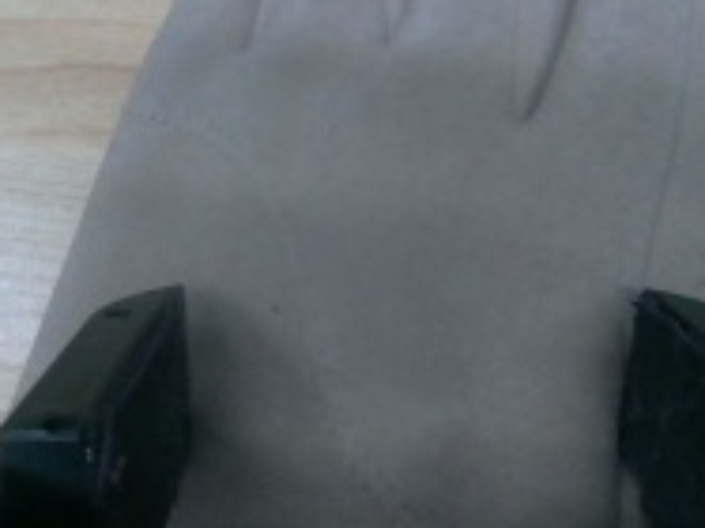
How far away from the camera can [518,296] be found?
9.3 cm

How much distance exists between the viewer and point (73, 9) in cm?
14.0

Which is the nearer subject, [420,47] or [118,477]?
[118,477]

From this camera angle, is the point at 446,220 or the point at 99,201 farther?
the point at 99,201

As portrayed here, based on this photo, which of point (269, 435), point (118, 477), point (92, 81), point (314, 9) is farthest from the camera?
point (92, 81)

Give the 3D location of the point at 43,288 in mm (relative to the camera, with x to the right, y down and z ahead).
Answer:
(-45, 4, 117)

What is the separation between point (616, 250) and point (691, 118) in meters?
0.023

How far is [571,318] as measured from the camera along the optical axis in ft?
0.304

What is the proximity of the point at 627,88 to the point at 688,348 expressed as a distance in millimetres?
40

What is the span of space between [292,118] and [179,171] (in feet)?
0.051

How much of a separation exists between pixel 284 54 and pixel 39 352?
53 millimetres

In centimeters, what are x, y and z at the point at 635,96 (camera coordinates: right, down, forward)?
(3.5, -2.1, 10.4)

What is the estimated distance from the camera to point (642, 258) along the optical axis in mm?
97

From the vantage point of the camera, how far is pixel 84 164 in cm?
12.6

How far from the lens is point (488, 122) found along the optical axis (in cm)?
10.2

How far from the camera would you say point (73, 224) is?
12.2cm

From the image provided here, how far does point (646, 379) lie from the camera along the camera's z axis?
0.280 ft

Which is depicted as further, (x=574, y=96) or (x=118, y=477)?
(x=574, y=96)

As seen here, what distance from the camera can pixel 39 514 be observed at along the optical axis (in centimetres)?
6.1

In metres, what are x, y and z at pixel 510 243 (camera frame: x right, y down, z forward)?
(0.018, -0.002, 0.095)

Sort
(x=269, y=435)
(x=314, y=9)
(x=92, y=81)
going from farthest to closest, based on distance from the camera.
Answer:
(x=92, y=81) > (x=314, y=9) > (x=269, y=435)
